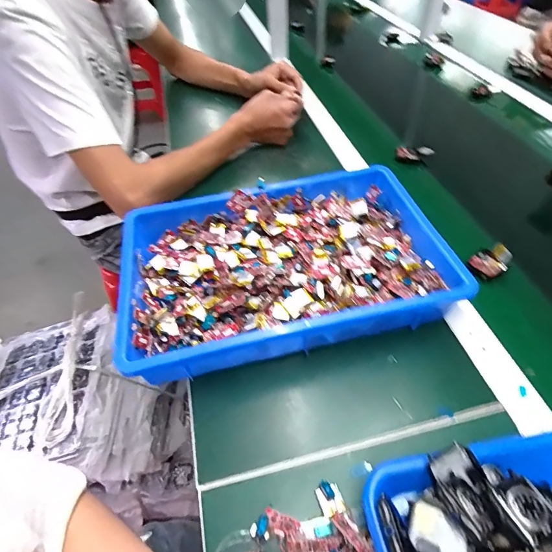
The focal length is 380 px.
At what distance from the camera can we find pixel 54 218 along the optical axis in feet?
2.845

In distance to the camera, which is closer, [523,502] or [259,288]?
[523,502]

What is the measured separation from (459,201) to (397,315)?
62.8cm

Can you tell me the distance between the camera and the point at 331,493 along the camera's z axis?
0.313 m

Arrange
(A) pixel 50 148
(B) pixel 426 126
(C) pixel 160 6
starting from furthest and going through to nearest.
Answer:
(C) pixel 160 6, (B) pixel 426 126, (A) pixel 50 148

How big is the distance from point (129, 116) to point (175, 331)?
0.763 m

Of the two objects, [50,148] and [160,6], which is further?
[160,6]

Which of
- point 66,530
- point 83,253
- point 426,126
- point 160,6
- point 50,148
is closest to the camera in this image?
point 66,530

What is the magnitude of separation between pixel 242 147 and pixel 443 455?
0.599 m

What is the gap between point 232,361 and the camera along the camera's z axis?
389mm

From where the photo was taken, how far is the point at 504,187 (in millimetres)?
835

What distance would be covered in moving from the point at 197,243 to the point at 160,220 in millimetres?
63

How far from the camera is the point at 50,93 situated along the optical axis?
0.544 metres

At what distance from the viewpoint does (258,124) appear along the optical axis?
2.178 feet

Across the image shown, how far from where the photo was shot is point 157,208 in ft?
1.687

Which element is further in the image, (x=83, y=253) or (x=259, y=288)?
(x=83, y=253)

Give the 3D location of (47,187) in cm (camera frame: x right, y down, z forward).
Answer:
(-47.6, -18.4, 78.4)

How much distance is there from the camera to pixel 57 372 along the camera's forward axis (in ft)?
2.479

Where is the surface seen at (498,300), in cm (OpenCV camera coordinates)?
(26.7, 2.9, 45.2)

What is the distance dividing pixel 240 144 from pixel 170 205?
0.247 m

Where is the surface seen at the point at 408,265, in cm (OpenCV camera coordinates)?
(15.2, -1.2, 43.3)

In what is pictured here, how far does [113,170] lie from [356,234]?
45.2cm

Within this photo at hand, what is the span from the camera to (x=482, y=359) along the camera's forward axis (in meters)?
0.388
